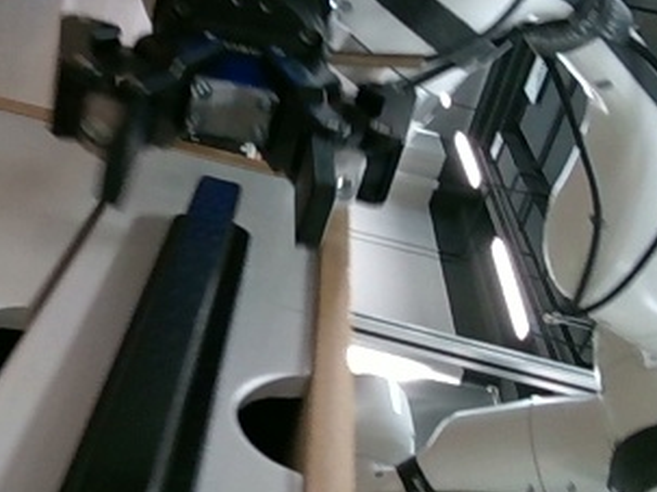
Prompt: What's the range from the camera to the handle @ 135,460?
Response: 6.3 inches

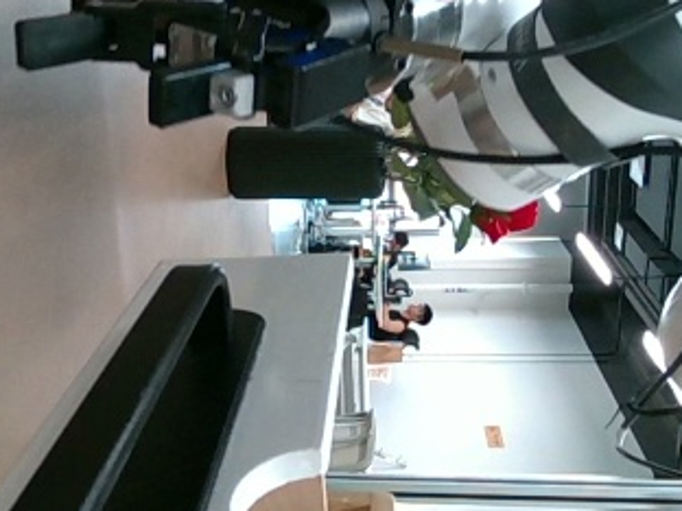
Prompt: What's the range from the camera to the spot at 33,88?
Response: 19.2 inches

